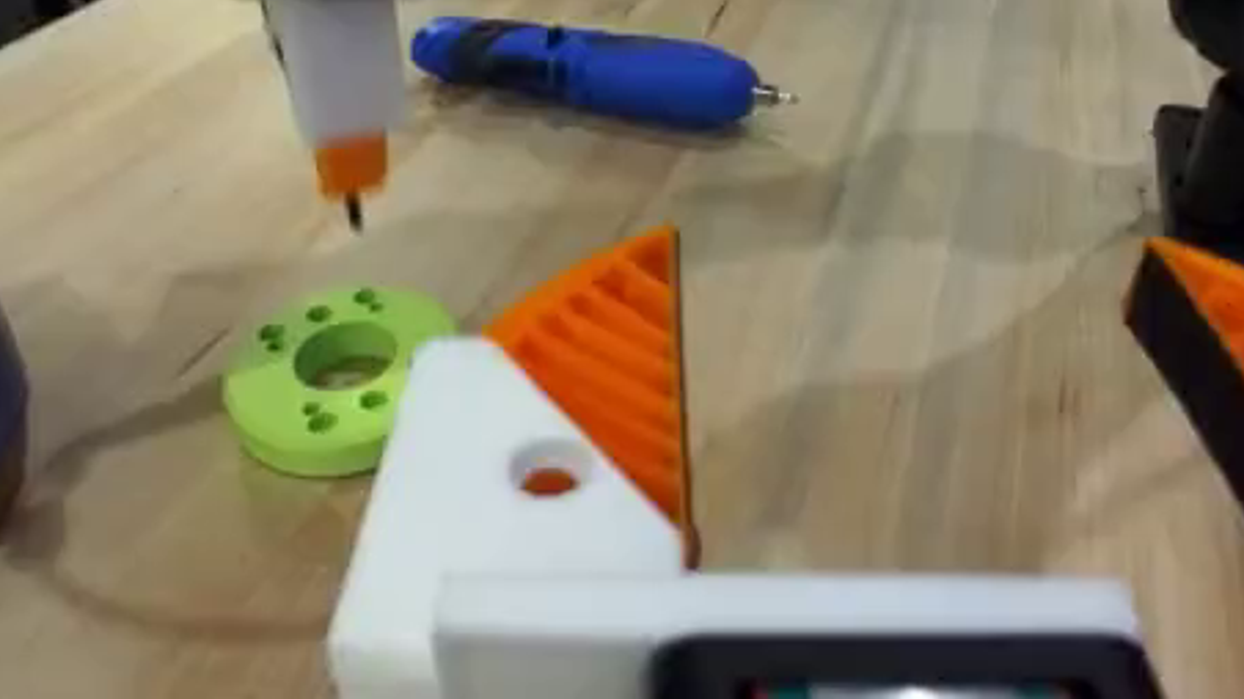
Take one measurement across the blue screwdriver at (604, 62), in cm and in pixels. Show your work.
Actual size ≈ 4.3 cm
Edge pixels: (597, 111), (608, 35)
Size in the image = √((608 − 597)² + (111 − 35)²) = 77 px
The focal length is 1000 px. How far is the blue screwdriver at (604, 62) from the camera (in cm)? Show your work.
Depth = focal length × actual size ÷ size in the image = 1000 × 4.3 ÷ 77 = 55.8 cm
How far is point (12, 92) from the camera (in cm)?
59.7
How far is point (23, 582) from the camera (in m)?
0.325
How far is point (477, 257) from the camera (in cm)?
46.6
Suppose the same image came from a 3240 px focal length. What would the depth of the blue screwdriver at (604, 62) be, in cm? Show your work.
Depth = focal length × actual size ÷ size in the image = 3240 × 4.3 ÷ 77 = 180.9 cm
